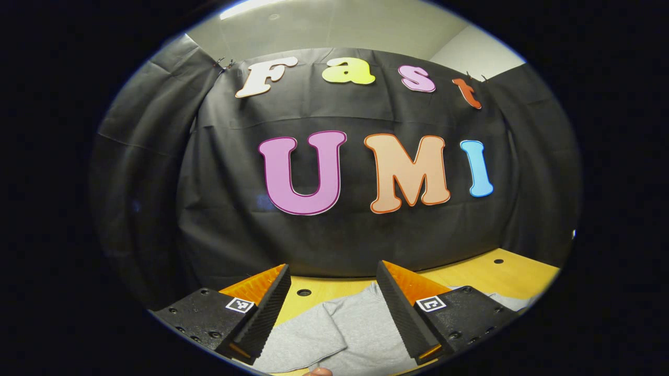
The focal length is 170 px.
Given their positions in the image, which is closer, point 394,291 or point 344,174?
point 394,291

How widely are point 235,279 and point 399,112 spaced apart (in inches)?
41.47

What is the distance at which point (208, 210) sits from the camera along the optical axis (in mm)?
550

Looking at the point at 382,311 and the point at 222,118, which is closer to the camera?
the point at 382,311

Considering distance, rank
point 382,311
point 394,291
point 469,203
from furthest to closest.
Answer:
point 469,203 > point 382,311 > point 394,291

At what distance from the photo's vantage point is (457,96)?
564mm

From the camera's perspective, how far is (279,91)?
1.987ft

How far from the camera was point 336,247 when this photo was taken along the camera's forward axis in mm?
556

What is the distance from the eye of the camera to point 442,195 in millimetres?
525

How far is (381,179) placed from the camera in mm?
532

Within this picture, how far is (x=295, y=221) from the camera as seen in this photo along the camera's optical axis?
0.578 meters

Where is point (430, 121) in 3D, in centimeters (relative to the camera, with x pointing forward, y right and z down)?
(55.4, 39.7, -31.8)

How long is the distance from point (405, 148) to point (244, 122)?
668mm

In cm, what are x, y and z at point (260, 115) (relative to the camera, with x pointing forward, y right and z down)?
(60.0, -31.6, -36.1)

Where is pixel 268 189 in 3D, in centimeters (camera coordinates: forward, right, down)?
(58.4, -24.0, -0.3)

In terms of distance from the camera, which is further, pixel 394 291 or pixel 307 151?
pixel 307 151

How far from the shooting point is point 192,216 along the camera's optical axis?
1.689 feet

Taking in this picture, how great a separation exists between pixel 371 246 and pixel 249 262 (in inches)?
19.92

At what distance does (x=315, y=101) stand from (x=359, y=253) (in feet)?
2.262

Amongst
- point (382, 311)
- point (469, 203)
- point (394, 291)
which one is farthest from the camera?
point (469, 203)

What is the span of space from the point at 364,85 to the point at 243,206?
30.26 inches

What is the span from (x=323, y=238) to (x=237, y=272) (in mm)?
435

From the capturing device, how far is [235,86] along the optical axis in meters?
0.610
